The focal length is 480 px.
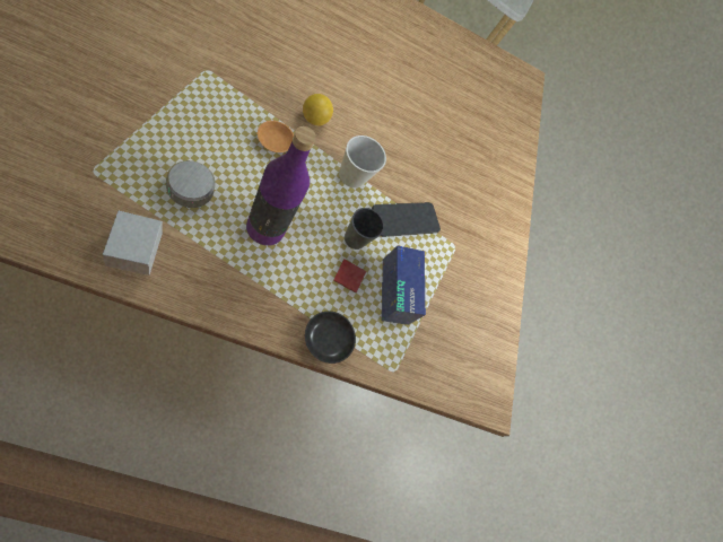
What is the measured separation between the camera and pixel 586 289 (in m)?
2.08

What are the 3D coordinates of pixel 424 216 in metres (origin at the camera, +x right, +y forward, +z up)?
(0.141, 1.075, 0.123)

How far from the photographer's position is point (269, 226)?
0.85 meters

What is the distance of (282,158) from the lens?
2.380ft

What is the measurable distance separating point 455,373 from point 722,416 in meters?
1.85

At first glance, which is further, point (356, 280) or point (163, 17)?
point (163, 17)

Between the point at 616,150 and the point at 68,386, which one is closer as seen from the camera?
the point at 68,386

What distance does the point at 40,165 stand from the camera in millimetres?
821

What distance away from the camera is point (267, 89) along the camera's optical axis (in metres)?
1.05

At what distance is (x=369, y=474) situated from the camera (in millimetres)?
1460

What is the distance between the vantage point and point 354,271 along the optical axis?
0.96 meters

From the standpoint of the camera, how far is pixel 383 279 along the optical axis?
3.206 feet

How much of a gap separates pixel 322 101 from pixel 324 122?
4.5 cm

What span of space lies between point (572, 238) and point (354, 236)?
1566 millimetres

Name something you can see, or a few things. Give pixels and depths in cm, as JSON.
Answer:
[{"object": "cup", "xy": [365, 226], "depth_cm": 98.6}, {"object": "tile", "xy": [349, 276], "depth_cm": 95.4}, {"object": "phone", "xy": [408, 218], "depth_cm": 105.6}, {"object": "can", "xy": [190, 184], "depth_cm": 87.0}]

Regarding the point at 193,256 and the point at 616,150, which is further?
the point at 616,150

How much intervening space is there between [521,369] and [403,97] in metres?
1.12

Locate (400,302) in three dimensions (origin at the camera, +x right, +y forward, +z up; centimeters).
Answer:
(7.3, 89.5, -5.8)
